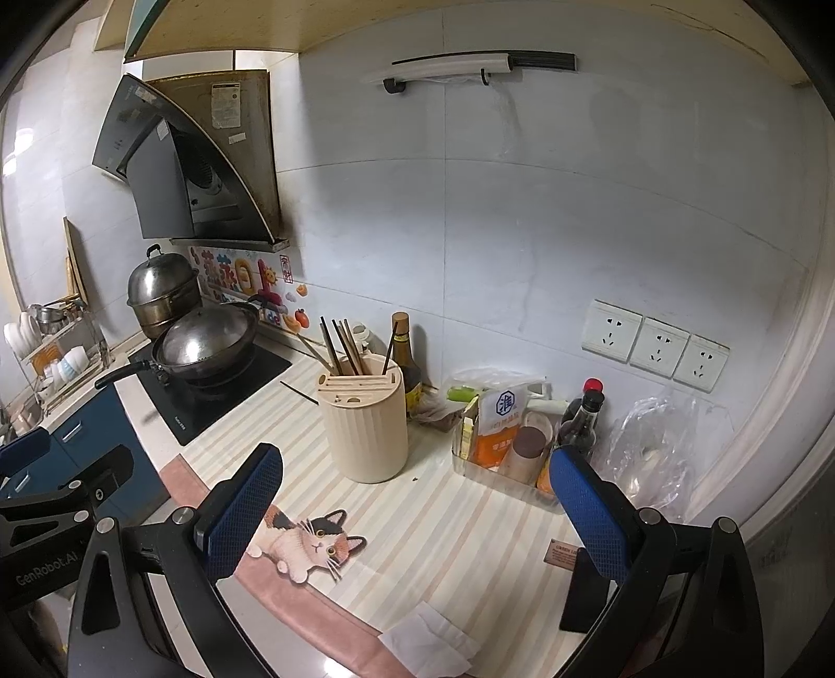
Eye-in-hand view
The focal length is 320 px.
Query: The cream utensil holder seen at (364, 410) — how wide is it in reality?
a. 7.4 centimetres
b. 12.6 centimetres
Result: b
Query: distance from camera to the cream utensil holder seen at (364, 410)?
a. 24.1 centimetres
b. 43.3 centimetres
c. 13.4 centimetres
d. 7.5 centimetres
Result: b
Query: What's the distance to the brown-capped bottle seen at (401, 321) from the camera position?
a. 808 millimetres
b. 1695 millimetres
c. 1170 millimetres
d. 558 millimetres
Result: d
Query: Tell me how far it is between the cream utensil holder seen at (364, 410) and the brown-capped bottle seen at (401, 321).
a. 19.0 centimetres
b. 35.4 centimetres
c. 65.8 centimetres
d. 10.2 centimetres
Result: a
